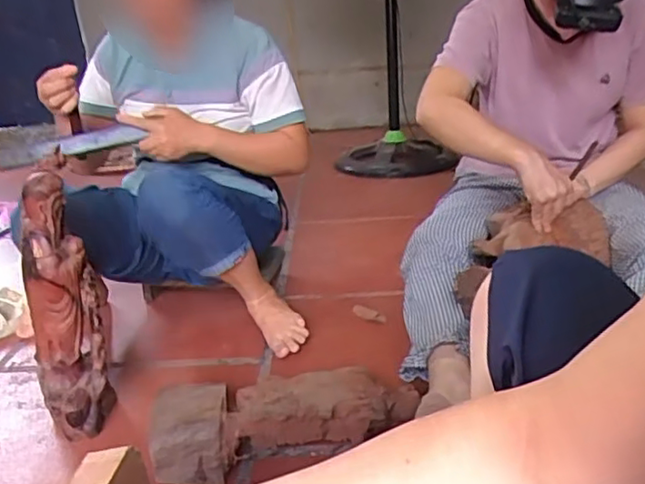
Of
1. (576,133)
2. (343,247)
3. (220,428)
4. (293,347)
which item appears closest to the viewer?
(220,428)

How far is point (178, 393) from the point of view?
2.974 ft

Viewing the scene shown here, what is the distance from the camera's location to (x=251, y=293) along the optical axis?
1.219 meters

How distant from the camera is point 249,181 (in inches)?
51.63

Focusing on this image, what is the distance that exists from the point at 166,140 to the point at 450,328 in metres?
0.603

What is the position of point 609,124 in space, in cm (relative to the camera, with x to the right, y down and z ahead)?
(62.0, -25.4, 134.5)

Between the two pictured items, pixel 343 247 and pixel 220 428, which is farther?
pixel 343 247

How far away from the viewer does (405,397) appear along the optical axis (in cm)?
92.0

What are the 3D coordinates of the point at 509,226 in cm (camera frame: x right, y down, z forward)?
(34.4, -2.8, 114.6)

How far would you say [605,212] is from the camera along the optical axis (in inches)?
48.75

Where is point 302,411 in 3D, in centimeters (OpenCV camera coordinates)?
(-2.8, 23.6, 86.8)

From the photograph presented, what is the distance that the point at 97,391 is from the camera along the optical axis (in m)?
0.975

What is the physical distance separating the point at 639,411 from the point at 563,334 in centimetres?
15.8

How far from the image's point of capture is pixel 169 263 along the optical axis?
4.074ft

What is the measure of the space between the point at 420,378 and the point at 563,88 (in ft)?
2.148

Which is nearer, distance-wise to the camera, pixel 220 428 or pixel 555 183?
pixel 220 428

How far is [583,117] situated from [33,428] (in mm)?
1199

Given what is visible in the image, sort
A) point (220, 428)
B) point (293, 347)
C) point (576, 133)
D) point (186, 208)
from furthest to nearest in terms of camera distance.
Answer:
1. point (576, 133)
2. point (293, 347)
3. point (186, 208)
4. point (220, 428)

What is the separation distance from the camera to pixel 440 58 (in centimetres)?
123.3

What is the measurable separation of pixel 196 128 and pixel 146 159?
208 mm

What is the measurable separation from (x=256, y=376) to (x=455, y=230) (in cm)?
47.9

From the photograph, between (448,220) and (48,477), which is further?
(448,220)

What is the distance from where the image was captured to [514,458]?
0.329m
